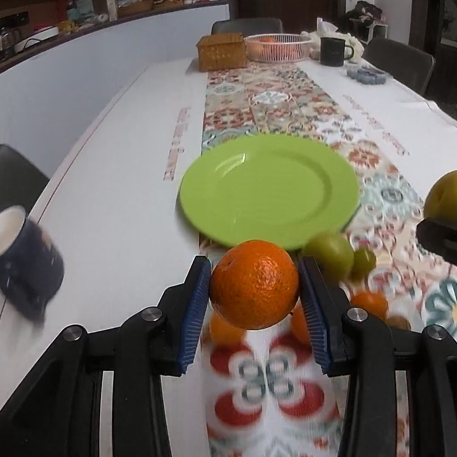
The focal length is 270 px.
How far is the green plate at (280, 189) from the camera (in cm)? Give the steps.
Actual size ≈ 21.4 cm
Opposite edges: (180, 186), (358, 196)
Size in pixels = √((358 - 180)² + (196 - 186)²) = 178 px
Depth = focal length × actual size / size in pixels = 270 × 21.4 / 178 = 32.5 cm
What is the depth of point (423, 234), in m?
0.127
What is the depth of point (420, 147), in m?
0.419
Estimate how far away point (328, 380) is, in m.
0.171
